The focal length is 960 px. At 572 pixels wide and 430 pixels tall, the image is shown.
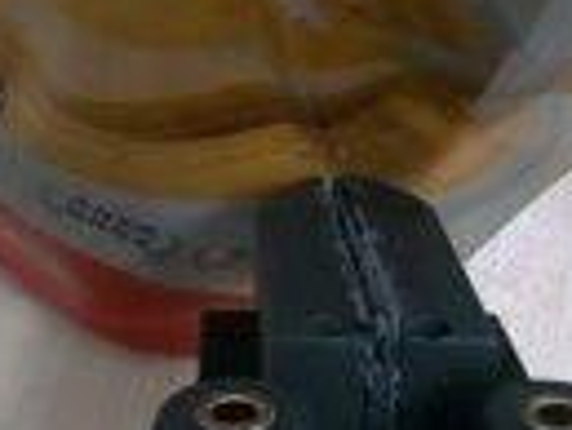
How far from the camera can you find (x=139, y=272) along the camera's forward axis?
11.7 cm

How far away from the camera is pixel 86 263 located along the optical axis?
0.417 feet

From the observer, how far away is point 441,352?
0.077 metres

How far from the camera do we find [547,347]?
154 mm

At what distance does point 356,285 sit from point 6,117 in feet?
0.176

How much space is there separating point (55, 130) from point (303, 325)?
0.164 ft

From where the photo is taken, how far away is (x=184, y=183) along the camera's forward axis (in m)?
0.102

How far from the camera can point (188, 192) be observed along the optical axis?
0.103 meters

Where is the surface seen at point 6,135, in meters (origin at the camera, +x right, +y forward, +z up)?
(-0.034, 0.117, 0.010)

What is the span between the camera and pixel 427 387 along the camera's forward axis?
0.078 m

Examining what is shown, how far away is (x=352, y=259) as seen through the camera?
0.088 m

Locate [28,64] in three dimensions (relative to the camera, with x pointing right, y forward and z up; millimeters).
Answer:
(-30, 109, 17)

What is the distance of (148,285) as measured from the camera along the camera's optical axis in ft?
0.394

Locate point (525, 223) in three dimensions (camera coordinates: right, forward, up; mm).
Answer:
(40, 162, -1)
